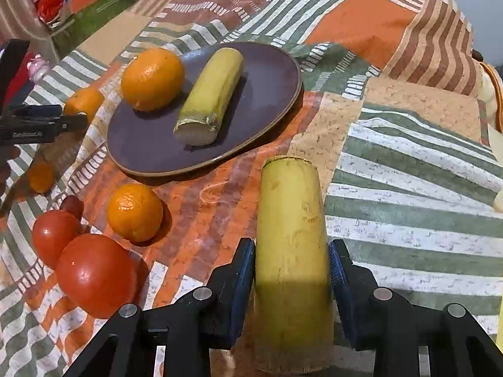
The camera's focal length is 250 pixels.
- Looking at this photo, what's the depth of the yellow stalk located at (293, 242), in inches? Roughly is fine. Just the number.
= 4
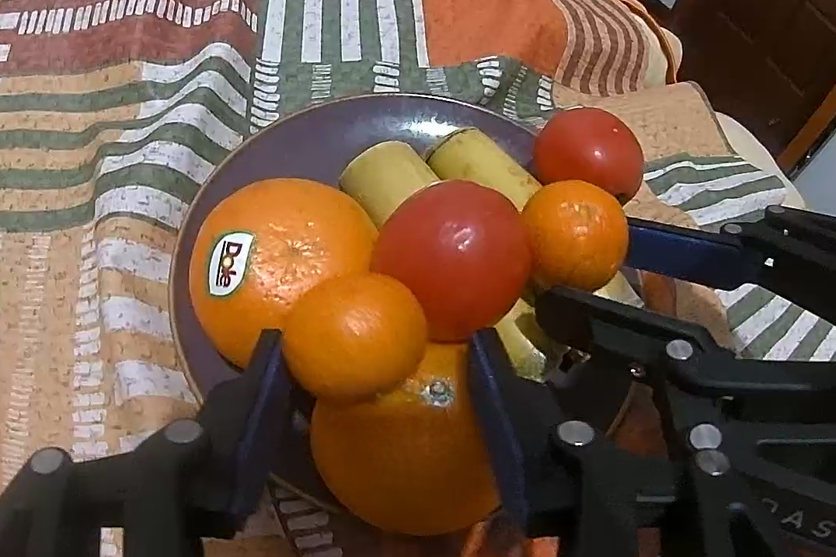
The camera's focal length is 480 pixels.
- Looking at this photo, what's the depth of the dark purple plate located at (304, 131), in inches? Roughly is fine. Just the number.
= 9
